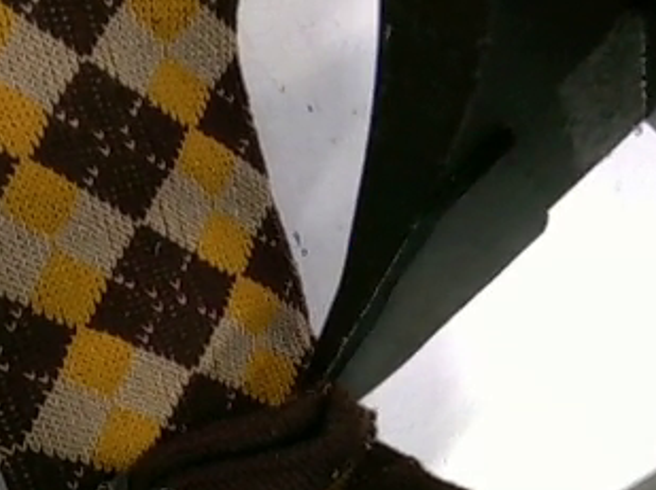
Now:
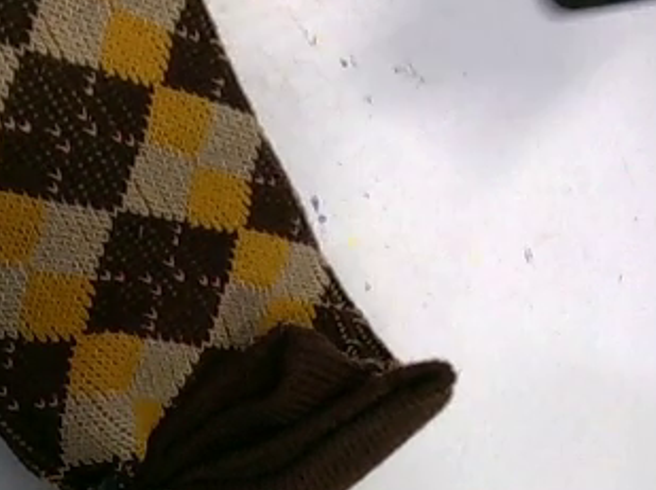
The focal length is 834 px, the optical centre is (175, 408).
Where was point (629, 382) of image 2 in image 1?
[575, 386]
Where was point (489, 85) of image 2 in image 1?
hidden
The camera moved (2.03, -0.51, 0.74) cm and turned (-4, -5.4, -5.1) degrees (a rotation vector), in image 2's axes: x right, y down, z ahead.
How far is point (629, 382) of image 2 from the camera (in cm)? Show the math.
Same point in image 1: (575, 386)
Lens distortion: small
Without the rotation = (575, 386) rotated by (4, 5.4, 5.1) degrees = (681, 366)
Shift in x = 681 − 629 = 52 px
Pixels from centre = 681 − 175 = 506 px
Depth = (focal length × move right − pixels from centre × move ahead) ÷ shift = (834 × 2.03 − 506 × 0.74) ÷ 52 = (1693.02 − 374.44) ÷ 52 = 1318.58 ÷ 52 = 25.4 cm
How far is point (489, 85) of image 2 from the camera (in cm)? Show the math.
Same point in image 1: hidden, so can't triangulate
Depth ≈ 21.0 cm
